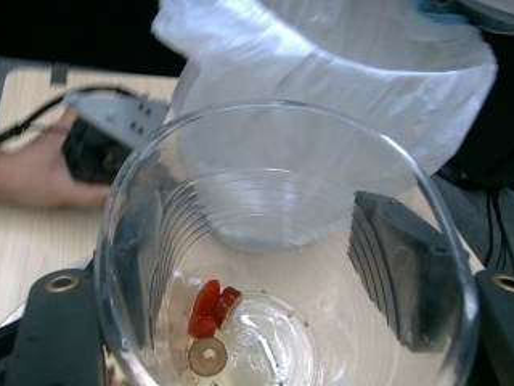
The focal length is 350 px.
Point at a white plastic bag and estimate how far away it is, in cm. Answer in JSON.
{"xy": [294, 50], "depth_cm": 21.1}
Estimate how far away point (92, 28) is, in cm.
115.1
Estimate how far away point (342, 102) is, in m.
0.22
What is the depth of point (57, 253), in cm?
33.7
